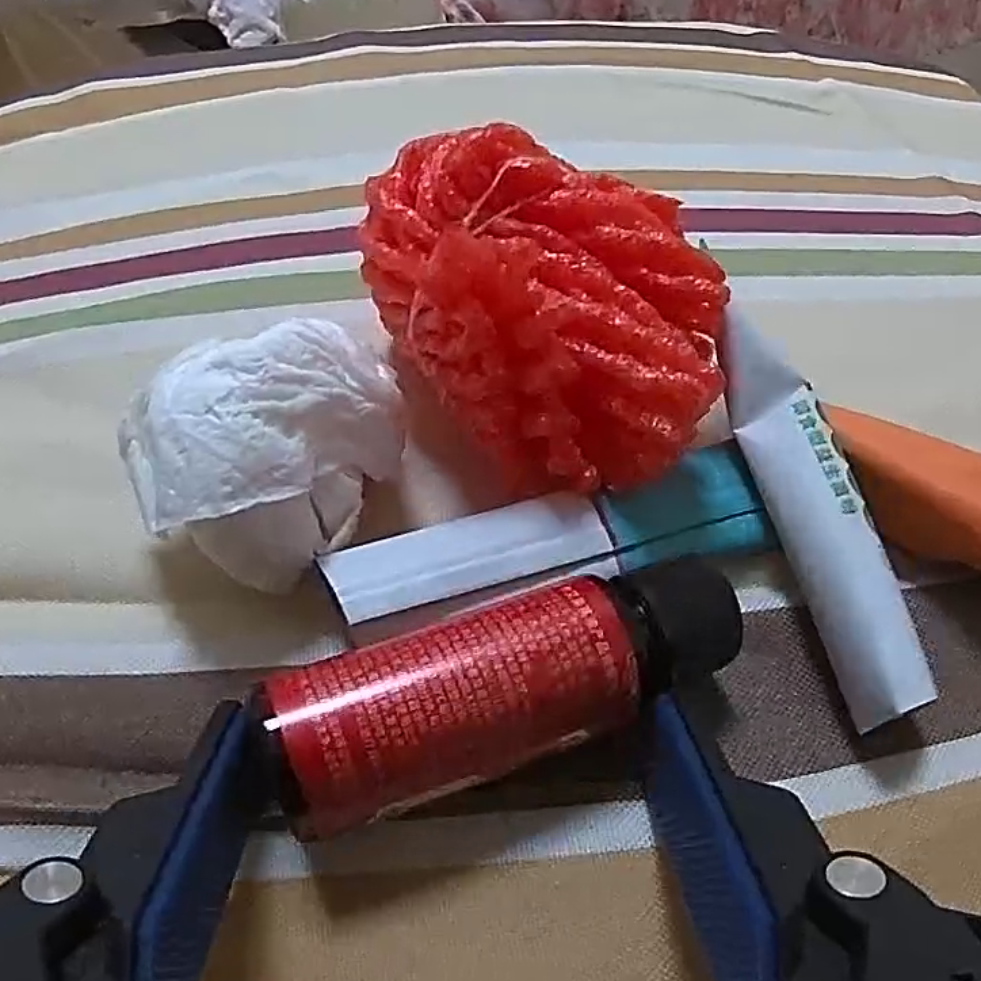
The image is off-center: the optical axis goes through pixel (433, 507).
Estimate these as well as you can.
Provide the 3D position vector of the white tube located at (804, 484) in the camera's frame, axes x right, y down, z forward, in inches.
(2.4, -0.2, 5.2)
Identify the white tissue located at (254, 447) and give its position relative to the camera as x, y, z in inches, using the axes x right, y down, z forward.
(-1.1, -0.4, 4.7)
How is the small red bottle positioned relative to the camera? Give its x, y, z in inches, where the axes are x right, y down, z forward.
(-0.3, 1.1, 4.1)
